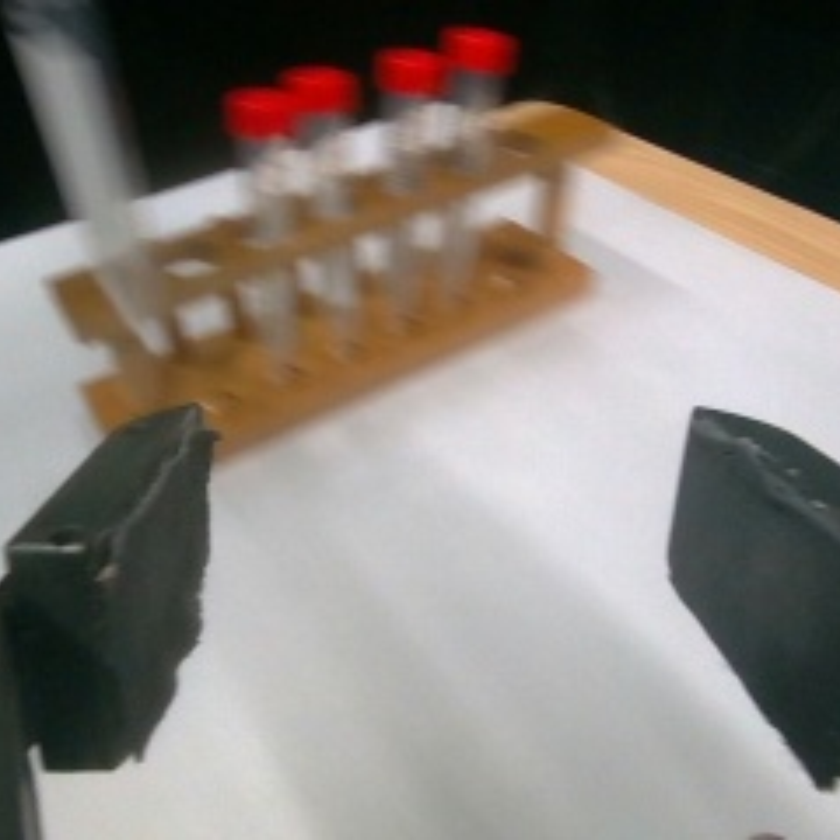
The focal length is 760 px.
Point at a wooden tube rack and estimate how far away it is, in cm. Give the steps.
Pixel: (222, 376)
Edges: (85, 387), (557, 208)
Span in the image = sqrt((557 - 85)^2 + (387 - 208)^2) = 505 px
Real span ≈ 22.9 cm
Depth = focal length * real span / span in the image = 760 * 22.9 / 505 = 34.5 cm
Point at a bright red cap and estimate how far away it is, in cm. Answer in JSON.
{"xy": [257, 106], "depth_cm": 24.6}
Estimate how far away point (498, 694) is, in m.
0.233
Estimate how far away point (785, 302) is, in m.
0.369
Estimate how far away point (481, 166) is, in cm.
30.7
